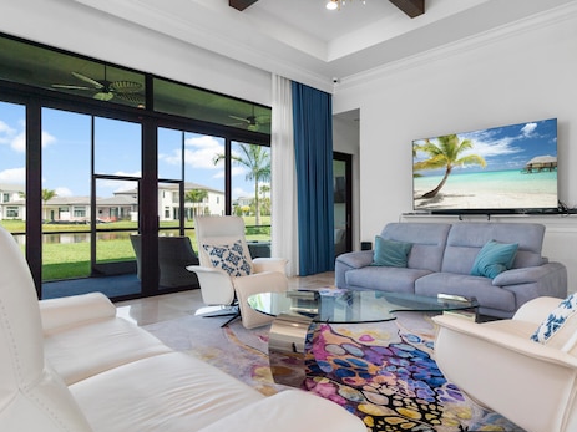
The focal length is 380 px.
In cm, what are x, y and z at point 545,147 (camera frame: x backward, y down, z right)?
(-381, -72, 269)

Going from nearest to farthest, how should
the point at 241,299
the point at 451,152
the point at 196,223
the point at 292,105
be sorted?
the point at 241,299, the point at 196,223, the point at 451,152, the point at 292,105

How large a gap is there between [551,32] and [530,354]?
4.13 m

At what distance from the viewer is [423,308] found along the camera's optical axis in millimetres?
2383

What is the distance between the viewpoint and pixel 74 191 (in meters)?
4.13

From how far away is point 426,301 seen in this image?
2.59 meters

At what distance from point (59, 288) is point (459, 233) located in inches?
165

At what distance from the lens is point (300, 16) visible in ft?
15.0

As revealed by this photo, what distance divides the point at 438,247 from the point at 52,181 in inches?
158

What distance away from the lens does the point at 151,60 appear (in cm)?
442

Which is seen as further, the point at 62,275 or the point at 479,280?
the point at 62,275

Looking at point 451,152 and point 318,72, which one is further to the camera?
point 318,72

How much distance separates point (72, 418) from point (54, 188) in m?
3.80

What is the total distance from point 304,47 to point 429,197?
254 centimetres

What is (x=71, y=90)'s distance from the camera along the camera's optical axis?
13.2 ft

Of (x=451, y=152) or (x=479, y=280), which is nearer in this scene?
(x=479, y=280)

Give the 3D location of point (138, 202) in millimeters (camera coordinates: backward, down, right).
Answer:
(-4567, -164, -1704)

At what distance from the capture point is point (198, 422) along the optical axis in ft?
3.58

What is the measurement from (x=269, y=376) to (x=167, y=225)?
2.93 m

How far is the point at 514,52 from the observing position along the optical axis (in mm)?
4162

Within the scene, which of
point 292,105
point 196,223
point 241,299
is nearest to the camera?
point 241,299

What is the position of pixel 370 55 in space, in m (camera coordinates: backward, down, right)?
(-4.99, -2.14, 1.10)

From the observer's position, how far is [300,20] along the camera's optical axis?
4.65 metres
